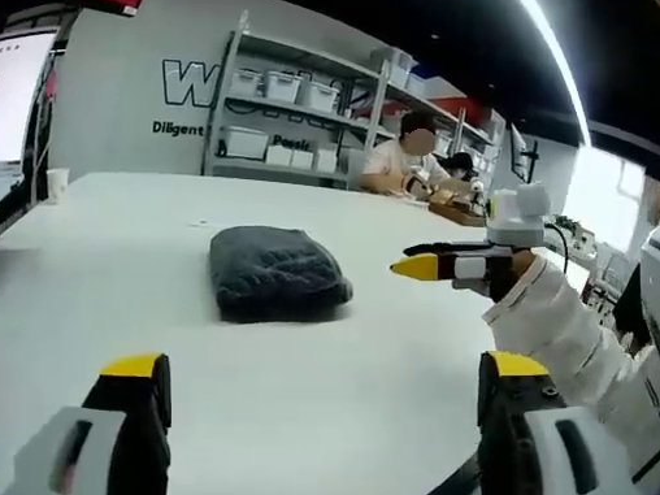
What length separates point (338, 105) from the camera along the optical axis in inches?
121.76

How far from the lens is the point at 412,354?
31.3 cm

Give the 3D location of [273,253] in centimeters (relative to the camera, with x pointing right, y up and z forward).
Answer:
(-7.4, -0.9, 35.5)

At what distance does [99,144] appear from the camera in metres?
1.77

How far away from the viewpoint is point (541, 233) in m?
0.24

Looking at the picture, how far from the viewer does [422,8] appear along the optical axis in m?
1.95

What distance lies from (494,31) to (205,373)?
3.61m

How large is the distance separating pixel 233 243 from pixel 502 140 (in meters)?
6.20

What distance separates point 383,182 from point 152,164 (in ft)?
7.25

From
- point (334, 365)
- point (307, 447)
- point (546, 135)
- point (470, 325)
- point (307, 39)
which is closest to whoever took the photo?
point (307, 447)

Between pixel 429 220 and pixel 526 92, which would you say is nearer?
pixel 429 220

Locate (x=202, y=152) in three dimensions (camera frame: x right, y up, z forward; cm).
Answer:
(-129.9, 95.5, 246.3)

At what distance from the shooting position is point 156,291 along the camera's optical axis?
0.30 meters

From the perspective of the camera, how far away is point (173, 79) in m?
1.98

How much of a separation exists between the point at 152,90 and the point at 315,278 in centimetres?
276.1

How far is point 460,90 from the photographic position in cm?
413.1

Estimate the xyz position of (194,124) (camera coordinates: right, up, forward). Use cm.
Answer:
(-135.2, 122.1, 230.6)

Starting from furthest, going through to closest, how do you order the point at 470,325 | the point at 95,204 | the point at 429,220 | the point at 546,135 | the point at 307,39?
the point at 546,135 → the point at 307,39 → the point at 429,220 → the point at 95,204 → the point at 470,325

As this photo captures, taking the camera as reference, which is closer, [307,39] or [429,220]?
[429,220]

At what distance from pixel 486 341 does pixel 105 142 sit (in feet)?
9.81

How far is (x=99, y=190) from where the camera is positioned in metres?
0.59

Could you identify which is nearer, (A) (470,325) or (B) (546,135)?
(A) (470,325)

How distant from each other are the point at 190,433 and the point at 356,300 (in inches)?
11.85
